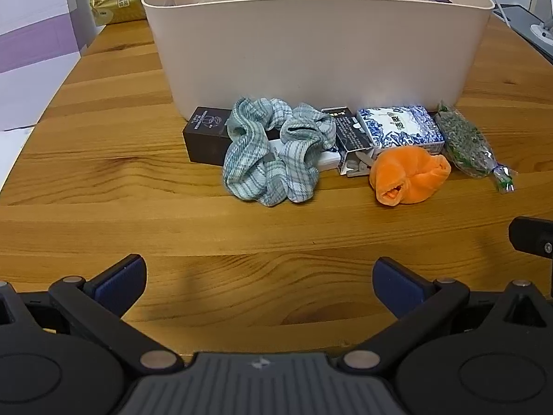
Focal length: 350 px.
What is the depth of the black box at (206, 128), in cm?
27.5
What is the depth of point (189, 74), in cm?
25.2
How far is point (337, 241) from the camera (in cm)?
22.1
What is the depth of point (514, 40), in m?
0.447
